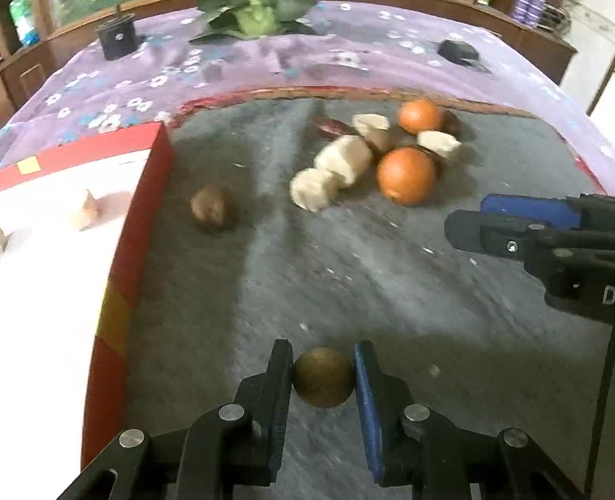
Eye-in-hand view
I'd like to know the distance between the surface at 544,308 and the surface at 583,258. (in millimeters) Format: JSON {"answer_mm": 104}
Tell me the distance from the camera to the surface at 563,335. (in millimeters) Format: JSON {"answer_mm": 146}
Guess how far the surface at 583,258 is from the lens. (in millimeters) Format: JSON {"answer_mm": 75}
The surface at 546,139 is less than 700 millimetres from camera, true? Format: JSON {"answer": true}
